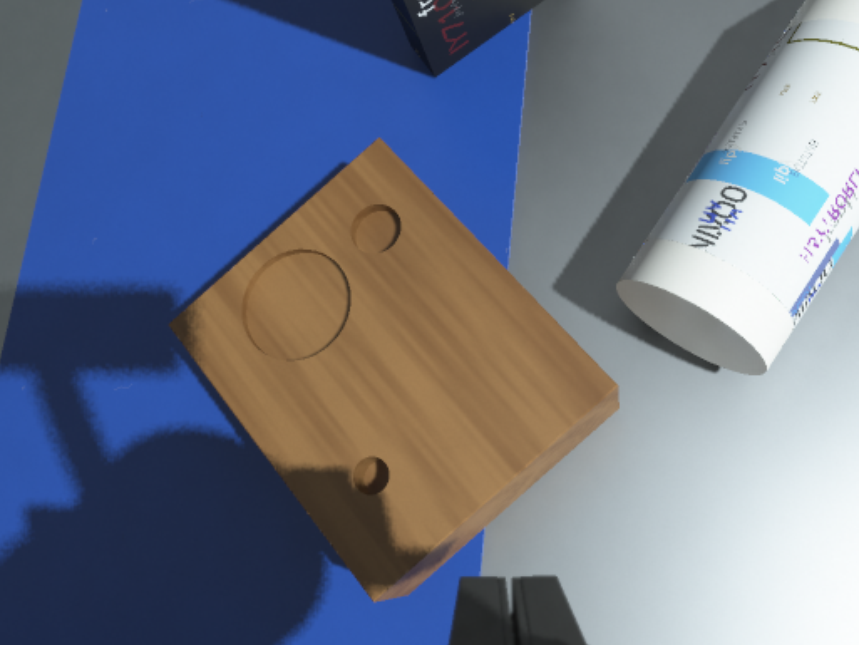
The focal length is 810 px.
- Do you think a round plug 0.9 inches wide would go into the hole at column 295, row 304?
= yes
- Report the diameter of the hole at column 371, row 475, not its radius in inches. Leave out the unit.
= 0.5
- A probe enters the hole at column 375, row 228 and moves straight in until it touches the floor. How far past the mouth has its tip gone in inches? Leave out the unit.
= 0.2
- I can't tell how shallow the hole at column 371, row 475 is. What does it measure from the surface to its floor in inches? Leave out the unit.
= 0.4
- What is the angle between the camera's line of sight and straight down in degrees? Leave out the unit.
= 21
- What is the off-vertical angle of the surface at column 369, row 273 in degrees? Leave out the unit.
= 90
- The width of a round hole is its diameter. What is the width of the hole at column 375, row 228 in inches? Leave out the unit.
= 0.7
